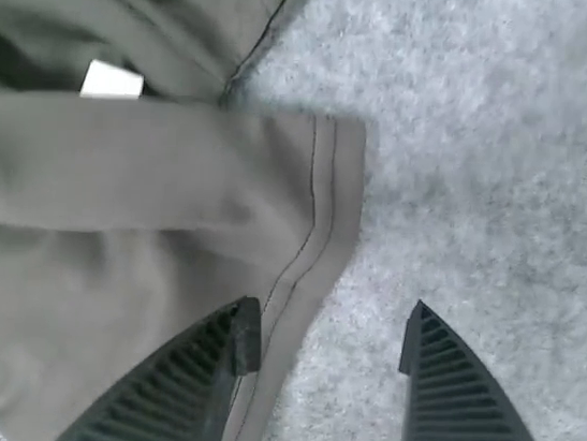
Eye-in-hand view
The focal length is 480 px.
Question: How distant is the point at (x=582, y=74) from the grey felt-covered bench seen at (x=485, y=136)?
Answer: 3.6 centimeters.

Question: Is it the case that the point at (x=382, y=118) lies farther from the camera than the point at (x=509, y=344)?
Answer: Nope.

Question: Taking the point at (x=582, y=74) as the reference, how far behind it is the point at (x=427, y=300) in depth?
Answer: 2.7 centimeters.

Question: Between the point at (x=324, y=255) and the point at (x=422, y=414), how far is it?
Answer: 9.3 centimeters.

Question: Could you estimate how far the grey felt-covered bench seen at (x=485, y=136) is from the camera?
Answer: 16.9 centimeters.

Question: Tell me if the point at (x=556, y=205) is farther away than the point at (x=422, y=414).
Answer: Yep.

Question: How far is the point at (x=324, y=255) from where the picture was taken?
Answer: 17.7 centimeters.

